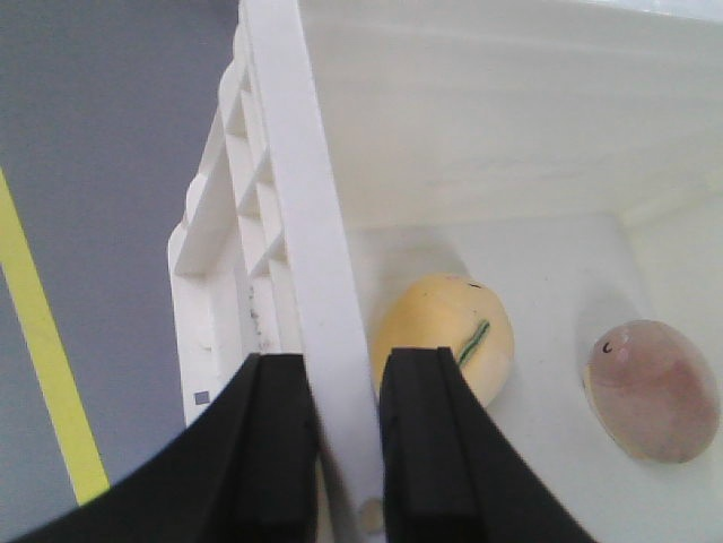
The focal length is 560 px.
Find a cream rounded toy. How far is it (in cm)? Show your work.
Location: (445, 310)
Edge pixels: (379, 326), (513, 346)
Size in the image = √((513 − 379)² + (346 − 326)²) = 135 px
Actual size ≈ 8.1 cm
Distance from the camera = focal length × actual size ÷ size in the image = 560 × 8.1 ÷ 135 = 33.6 cm
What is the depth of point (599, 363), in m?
0.378
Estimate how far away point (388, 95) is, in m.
0.219
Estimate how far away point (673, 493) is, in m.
0.395
